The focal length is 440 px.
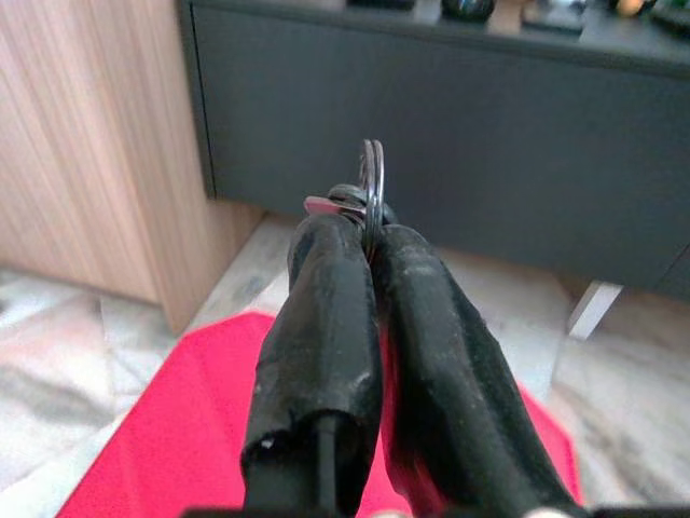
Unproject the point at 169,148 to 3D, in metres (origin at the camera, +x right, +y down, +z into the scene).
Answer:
(-0.270, -0.163, 0.680)

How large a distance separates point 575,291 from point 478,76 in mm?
661

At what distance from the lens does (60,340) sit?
32.24 inches

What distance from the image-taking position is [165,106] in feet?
2.128

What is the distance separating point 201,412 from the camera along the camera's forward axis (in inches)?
10.02

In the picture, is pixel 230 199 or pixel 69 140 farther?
pixel 230 199

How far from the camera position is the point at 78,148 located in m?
0.604

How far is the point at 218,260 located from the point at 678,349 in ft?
3.269

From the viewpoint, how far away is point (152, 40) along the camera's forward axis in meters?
0.591

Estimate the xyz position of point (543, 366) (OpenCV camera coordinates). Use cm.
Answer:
(40.3, 22.6, 85.1)

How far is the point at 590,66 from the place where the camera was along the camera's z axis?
0.542m

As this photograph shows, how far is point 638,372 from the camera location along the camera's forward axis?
0.855 meters

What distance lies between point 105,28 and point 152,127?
0.476 ft

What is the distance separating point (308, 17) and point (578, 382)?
800 millimetres

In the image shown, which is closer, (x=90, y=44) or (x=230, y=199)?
(x=90, y=44)

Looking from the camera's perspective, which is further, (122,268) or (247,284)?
(247,284)

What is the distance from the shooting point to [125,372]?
77.7 centimetres
